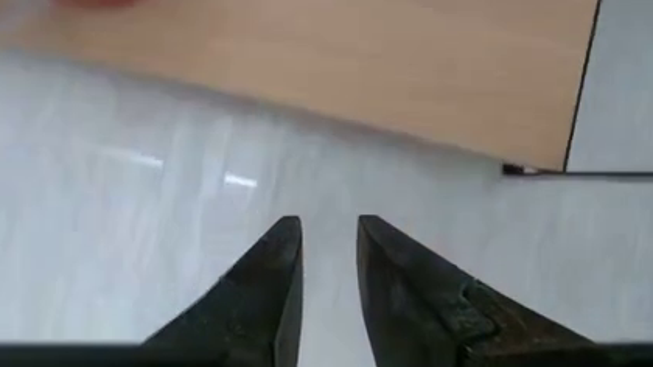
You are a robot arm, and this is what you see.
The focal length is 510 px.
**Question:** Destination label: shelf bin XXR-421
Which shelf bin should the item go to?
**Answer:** It should go to shelf bin XXR-421.

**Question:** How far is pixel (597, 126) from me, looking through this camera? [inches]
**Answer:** Depth: 11.3 inches.

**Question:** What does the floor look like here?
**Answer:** It is a shiny, pale grey or white floor with light streaks.

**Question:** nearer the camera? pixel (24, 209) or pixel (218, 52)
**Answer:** I'd say pixel (218, 52).

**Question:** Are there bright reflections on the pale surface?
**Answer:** Yes, there are a couple of small bright reflections on it.

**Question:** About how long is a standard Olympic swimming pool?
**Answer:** 50 metres

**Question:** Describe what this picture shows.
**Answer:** Two dark gripper fingers point over a glossy pale surface, with a light brown wood-look panel above them and a blurry reddish thing at the top left edge.

